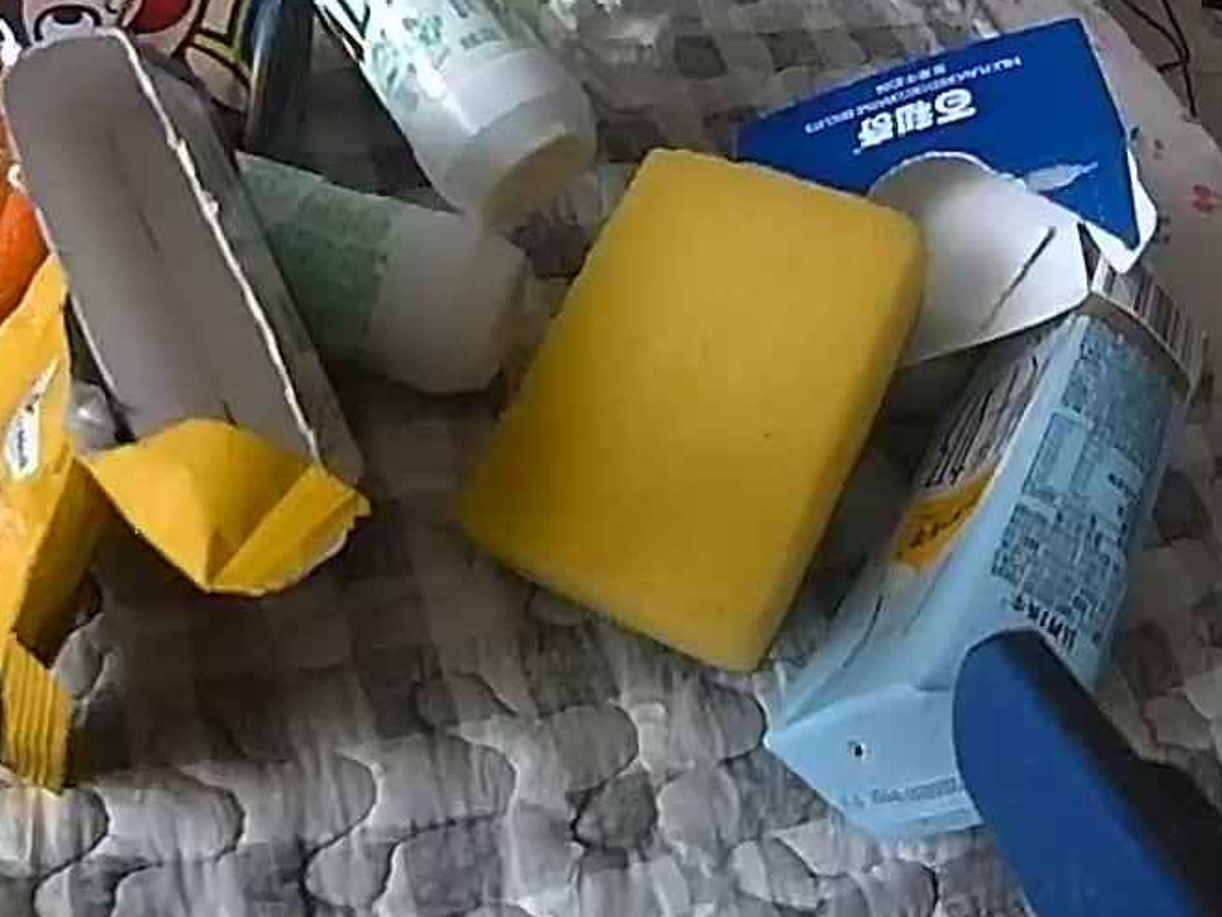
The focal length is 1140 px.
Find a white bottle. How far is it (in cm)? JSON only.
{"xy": [495, 115], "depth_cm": 22.5}
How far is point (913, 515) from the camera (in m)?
0.203
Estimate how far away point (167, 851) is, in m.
0.185
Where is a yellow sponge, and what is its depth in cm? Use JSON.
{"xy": [669, 458], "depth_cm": 19.3}
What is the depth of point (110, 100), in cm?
17.2
